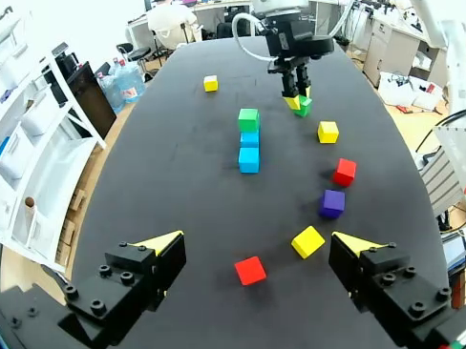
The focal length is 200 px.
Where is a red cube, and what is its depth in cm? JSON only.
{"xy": [250, 269], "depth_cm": 21.8}
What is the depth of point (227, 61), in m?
0.594
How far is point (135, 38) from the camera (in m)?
2.145
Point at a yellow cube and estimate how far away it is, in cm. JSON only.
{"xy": [307, 240], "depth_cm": 23.6}
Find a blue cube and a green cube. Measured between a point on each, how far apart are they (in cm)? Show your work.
Blue cube: pixel (248, 154), depth: about 32.2 cm
Green cube: pixel (248, 114), depth: about 33.4 cm
Difference in the image plane: about 6.8 cm
Depth difference = 33.4 - 32.2 = 1.2 cm
Total distance = sqrt(difference in the image plane^2 + depth difference^2) = sqrt(6.8^2 + 1.2^2) = 6.9 cm
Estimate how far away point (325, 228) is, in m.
0.273
